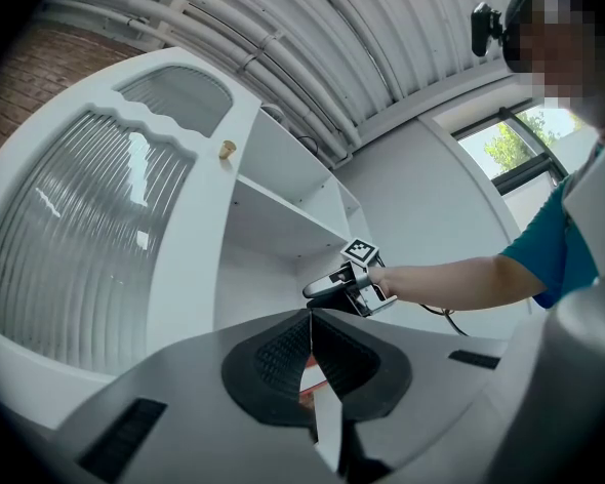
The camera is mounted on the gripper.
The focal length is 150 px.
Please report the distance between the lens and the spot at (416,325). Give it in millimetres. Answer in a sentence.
Looking through the camera, the spot at (416,325) is about 708 millimetres away.
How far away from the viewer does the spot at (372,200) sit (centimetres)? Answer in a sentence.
The depth of the spot at (372,200) is 110.1 centimetres.
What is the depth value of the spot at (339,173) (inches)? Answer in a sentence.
The camera sees the spot at (339,173) at a depth of 54.3 inches.
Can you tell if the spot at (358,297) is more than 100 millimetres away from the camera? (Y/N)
Y.
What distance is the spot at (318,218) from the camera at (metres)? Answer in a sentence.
The spot at (318,218) lies at roughly 0.596 metres from the camera.
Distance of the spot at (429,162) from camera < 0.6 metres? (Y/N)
N.
